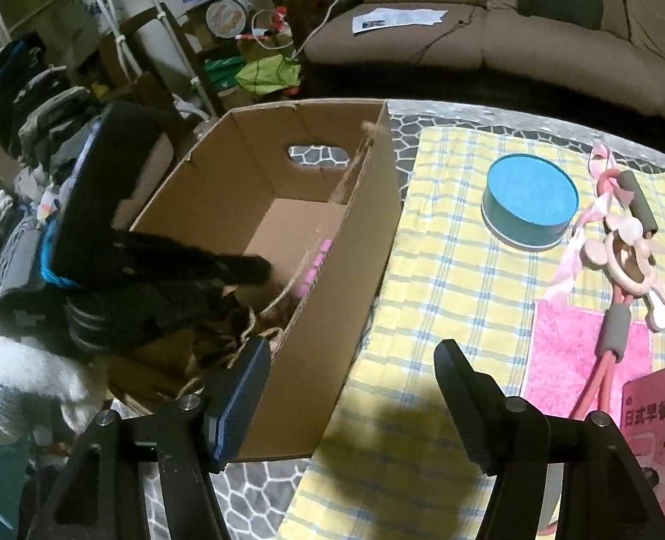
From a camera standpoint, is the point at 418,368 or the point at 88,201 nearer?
the point at 88,201

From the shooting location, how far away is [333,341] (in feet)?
0.714

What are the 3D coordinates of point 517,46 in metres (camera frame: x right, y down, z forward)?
(0.530, -0.653, 0.615)

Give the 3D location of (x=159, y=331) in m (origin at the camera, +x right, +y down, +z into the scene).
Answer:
(-0.077, 0.028, 0.122)

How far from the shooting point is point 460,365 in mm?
93

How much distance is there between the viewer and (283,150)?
0.345 meters

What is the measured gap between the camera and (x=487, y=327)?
26.5 cm

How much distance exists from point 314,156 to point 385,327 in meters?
0.300

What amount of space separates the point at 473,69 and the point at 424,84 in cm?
17.9

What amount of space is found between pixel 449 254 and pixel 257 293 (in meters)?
0.213

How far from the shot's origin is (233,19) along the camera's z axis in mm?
1133

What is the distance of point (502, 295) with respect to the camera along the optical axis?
0.276 meters

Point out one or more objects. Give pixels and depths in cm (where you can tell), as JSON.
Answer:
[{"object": "box wall", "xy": [340, 288], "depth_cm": 20.5}, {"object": "round blue tin", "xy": [530, 204], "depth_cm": 26.9}, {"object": "wooden rattle", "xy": [627, 247]}, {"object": "pink mat", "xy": [561, 353], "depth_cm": 22.5}, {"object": "yellow checked cloth", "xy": [436, 288], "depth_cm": 29.9}, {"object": "brown sofa", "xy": [535, 40], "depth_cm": 59.4}]

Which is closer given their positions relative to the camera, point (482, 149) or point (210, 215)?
point (210, 215)

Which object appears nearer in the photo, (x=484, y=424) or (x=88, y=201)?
(x=484, y=424)

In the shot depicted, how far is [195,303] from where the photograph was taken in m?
0.137

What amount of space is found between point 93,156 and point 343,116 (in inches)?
9.24

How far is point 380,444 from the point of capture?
239 millimetres
